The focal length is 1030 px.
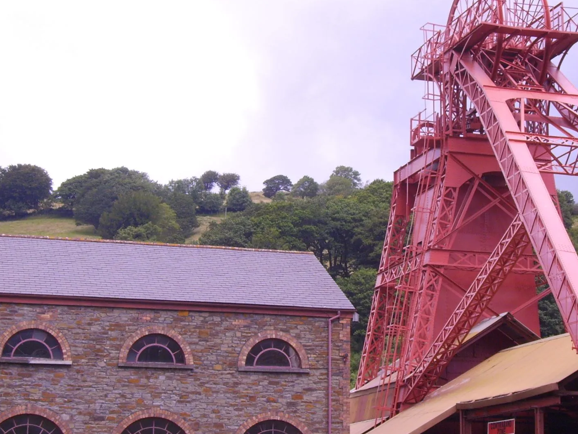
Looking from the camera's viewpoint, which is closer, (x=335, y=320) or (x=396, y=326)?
(x=335, y=320)

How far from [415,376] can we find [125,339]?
29.6 feet

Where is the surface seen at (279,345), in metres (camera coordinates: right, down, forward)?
(-0.21, 2.89, 23.14)

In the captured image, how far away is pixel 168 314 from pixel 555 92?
1368cm

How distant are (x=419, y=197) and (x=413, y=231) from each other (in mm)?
1324

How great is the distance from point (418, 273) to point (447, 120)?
4664mm

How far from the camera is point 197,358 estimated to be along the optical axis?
22.6 m

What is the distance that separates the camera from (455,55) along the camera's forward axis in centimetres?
3011

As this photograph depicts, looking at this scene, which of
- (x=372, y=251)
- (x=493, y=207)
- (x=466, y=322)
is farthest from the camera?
(x=372, y=251)

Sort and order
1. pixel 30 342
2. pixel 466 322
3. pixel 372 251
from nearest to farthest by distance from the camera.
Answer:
pixel 30 342
pixel 466 322
pixel 372 251

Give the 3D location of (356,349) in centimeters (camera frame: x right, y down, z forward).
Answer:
(377, 740, 5733)

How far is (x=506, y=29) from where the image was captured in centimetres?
2843

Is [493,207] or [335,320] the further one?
[493,207]

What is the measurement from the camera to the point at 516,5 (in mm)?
29813

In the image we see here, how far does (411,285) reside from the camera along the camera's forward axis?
30.8 m

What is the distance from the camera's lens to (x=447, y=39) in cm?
3130

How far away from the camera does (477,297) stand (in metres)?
25.5

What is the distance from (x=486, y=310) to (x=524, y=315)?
1776 millimetres

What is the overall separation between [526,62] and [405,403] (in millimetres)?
10498

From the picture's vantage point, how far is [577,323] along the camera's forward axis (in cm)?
1913

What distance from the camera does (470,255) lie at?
1184 inches

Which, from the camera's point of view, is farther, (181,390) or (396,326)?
(396,326)

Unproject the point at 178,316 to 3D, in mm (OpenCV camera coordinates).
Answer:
(-2422, 2190, 22754)
